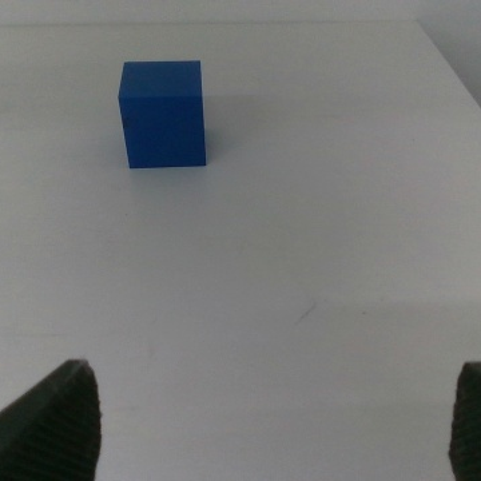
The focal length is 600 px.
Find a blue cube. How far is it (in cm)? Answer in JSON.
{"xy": [165, 114], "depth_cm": 37.1}
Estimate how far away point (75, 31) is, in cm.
58.1
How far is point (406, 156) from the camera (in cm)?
40.4
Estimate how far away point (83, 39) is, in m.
0.56
